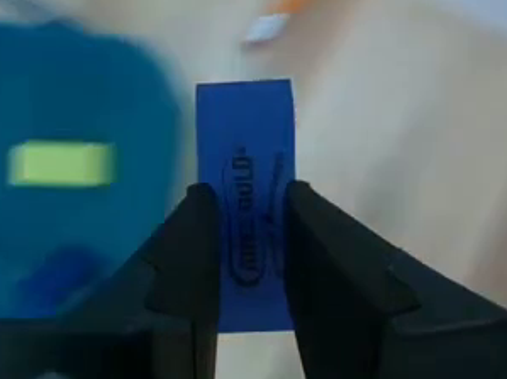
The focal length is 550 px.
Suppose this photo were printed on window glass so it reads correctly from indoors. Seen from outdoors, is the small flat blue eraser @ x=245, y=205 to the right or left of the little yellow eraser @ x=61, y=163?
Left.
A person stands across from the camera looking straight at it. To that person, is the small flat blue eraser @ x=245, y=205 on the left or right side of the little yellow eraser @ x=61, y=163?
Left.
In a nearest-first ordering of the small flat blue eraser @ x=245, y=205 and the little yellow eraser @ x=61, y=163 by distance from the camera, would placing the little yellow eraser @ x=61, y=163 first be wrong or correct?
Wrong.
